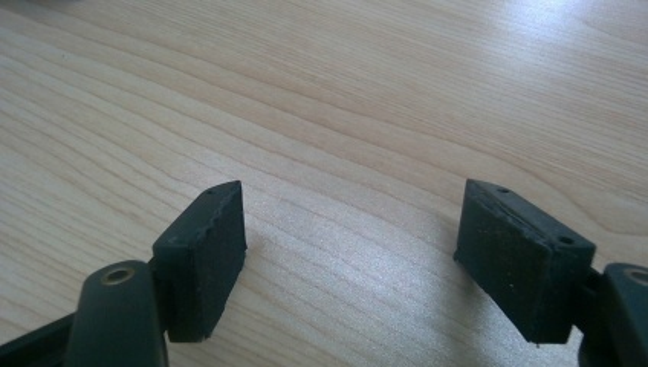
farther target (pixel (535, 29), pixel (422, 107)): Pixel (535, 29)
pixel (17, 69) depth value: 158 millimeters
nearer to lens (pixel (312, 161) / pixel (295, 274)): Pixel (295, 274)
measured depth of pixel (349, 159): 125 millimeters
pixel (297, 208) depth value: 116 millimeters
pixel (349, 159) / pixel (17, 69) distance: 166 millimeters
